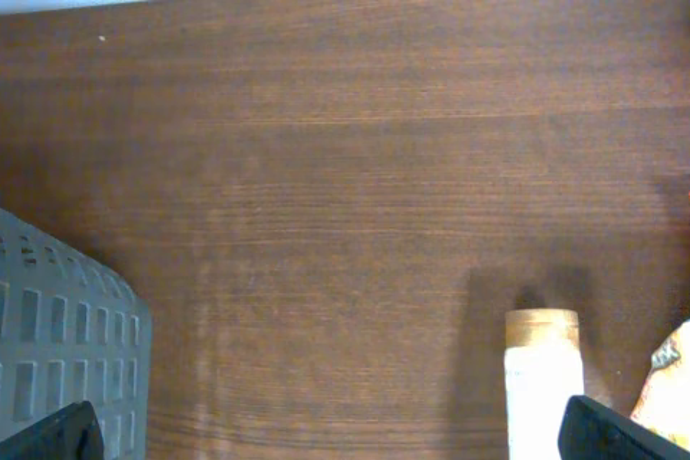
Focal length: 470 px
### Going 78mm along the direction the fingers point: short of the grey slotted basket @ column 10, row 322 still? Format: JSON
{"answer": true}

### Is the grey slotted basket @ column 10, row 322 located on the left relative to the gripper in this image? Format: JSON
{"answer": true}

